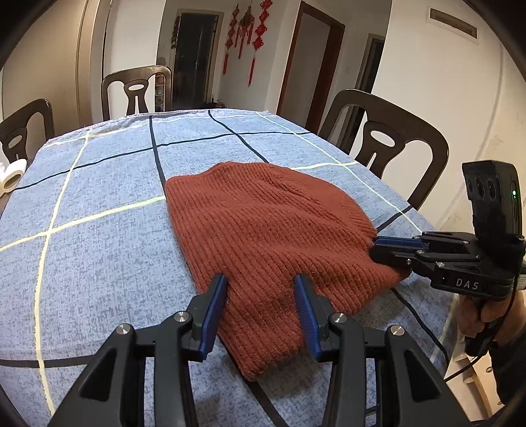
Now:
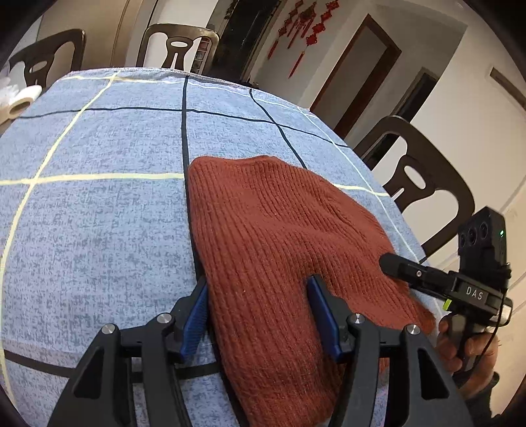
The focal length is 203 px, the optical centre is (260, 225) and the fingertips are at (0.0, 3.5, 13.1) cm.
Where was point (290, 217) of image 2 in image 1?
[247, 201]
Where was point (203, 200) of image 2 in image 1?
[176, 208]
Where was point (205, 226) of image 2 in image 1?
[183, 226]
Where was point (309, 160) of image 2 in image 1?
[270, 155]
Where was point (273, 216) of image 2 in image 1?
[233, 204]
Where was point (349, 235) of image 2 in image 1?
[301, 204]
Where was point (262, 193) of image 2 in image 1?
[223, 190]
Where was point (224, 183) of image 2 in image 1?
[190, 191]
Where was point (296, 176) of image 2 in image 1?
[248, 170]
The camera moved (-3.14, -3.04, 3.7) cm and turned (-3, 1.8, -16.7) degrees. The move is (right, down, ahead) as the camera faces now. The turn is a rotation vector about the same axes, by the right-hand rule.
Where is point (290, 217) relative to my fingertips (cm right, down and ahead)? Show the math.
Match in image 1: (247, 201)
Lens distortion: small
Corrected for the turn = (247, 201) rotated by (3, -1.8, 16.7) degrees = (250, 187)
Parallax in x = 250 − 290 = -40 px
Pixels from centre = 250 − 260 = -10 px
Depth = (focal length × move right − pixels from centre × move ahead) / parallax = (203 × (-3.14) − (-10) × 3.7) / (-40) = (-637.42 − (-37)) / (-40) = -600.42 / (-40) = 15.0 cm
Right of the camera = (x − centre x) × depth / focal length = (290 − 260) × 15.0 / 203 = 2.2 cm
Down from the camera = (y − centre y) × depth / focal length = (217 − 225) × 15.0 / 203 = -0.6 cm
Offset = (right, down, depth) − fingertips = (2.2, -0.6, 15.0) − (0.0, 3.5, 13.1) = (2.2, -4.1, 1.9) cm
If I closed now, would that point be between the fingertips? no
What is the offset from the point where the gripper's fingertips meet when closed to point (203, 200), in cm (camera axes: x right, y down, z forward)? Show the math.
Match in image 1: (176, 208)
Lens distortion: too large to triangulate
Depth by eye ≈ 13.8 cm
Right of the camera ≈ -4.0 cm
Down from the camera ≈ -1.8 cm
Offset = (right, down, depth) − fingertips = (-4.0, -1.8, 13.8) − (0.0, 3.5, 13.1) = (-4.0, -5.3, 0.7) cm
If I closed now, would that point be between the fingertips? no
